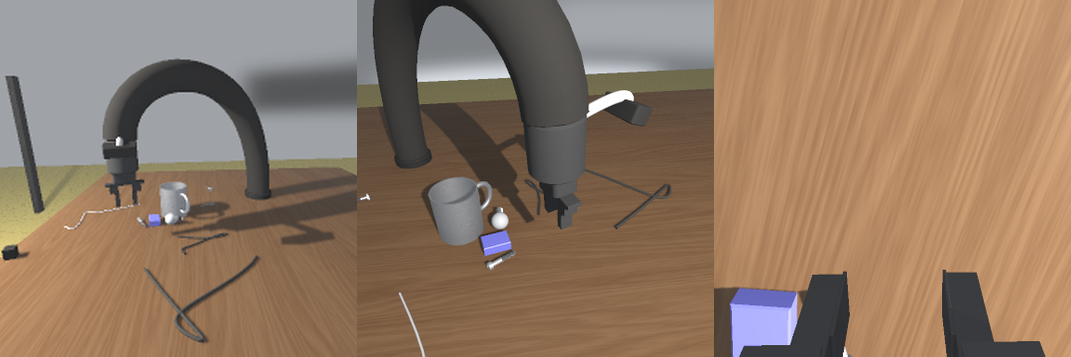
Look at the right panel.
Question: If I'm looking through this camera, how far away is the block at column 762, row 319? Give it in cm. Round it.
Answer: 25

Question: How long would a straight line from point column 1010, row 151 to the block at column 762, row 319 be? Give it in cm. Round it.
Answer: 15

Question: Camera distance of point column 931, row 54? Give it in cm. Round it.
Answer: 22

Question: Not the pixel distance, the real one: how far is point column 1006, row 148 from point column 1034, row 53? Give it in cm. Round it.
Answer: 5

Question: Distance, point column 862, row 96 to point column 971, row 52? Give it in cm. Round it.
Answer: 6

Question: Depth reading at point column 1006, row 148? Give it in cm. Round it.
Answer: 24

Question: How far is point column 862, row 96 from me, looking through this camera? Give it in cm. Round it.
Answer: 23

